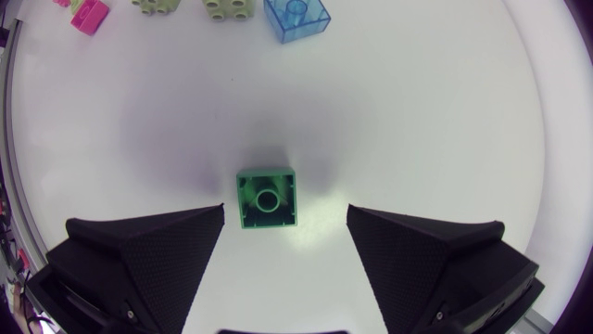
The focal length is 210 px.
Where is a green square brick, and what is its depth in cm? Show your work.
Pixel: (266, 188)
Edges: (265, 168), (268, 227)
Apparent size = sqrt((268 - 265)^2 + (227 - 168)^2) = 59 px
Actual size ≈ 3.3 cm
Depth = focal length * actual size / apparent size = 210 * 3.3 / 59 = 11.7 cm
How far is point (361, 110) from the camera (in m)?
0.13
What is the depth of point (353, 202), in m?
0.14
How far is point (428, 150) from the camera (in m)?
0.14
